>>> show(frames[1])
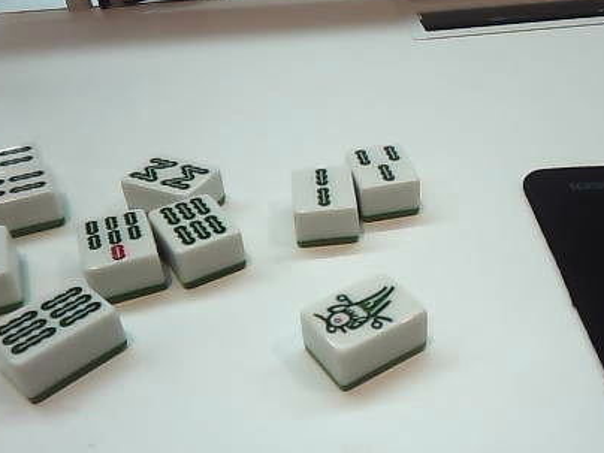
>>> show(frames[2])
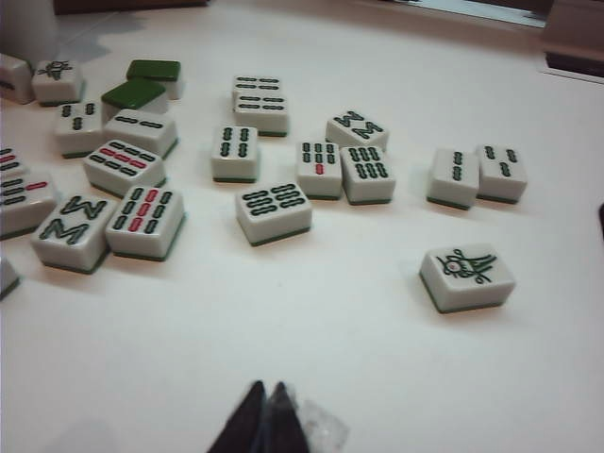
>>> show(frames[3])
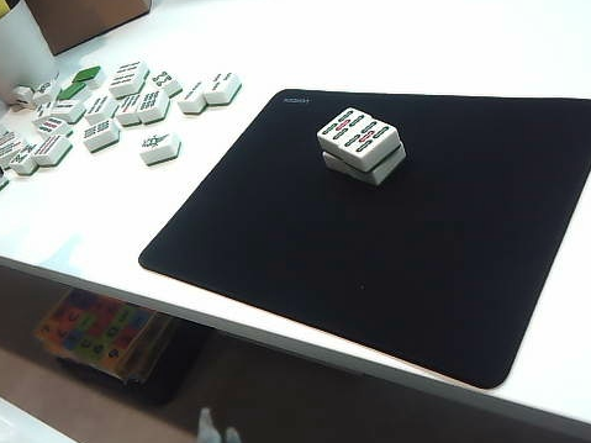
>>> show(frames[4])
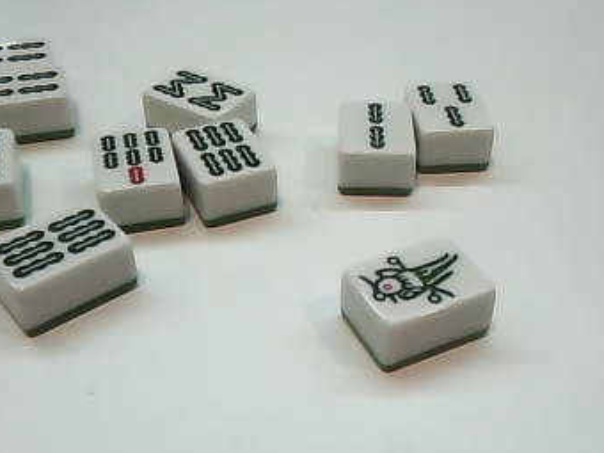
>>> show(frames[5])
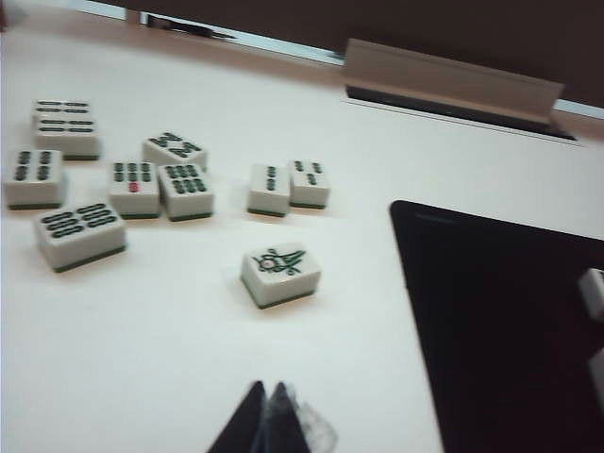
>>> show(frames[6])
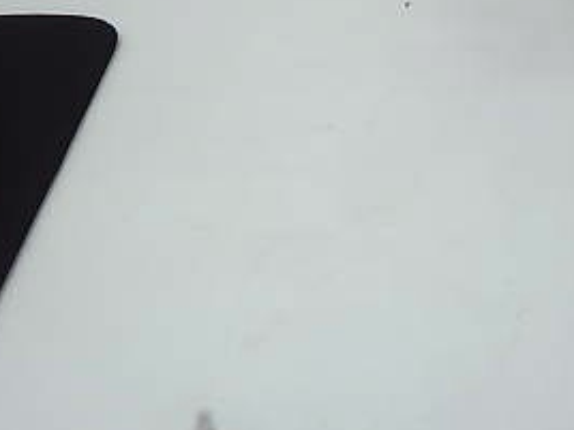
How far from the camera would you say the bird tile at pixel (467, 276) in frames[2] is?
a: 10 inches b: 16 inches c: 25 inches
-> a: 10 inches
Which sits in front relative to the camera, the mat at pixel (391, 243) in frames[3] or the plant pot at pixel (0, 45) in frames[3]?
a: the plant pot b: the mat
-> b: the mat
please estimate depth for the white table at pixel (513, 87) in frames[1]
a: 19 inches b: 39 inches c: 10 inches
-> a: 19 inches
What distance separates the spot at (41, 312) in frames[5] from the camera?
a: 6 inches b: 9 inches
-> b: 9 inches
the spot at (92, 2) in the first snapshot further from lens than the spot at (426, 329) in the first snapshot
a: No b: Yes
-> b: Yes
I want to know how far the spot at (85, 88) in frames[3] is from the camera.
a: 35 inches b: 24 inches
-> a: 35 inches
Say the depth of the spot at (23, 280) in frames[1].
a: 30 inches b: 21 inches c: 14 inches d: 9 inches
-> c: 14 inches
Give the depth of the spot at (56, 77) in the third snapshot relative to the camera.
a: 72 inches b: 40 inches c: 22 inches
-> b: 40 inches
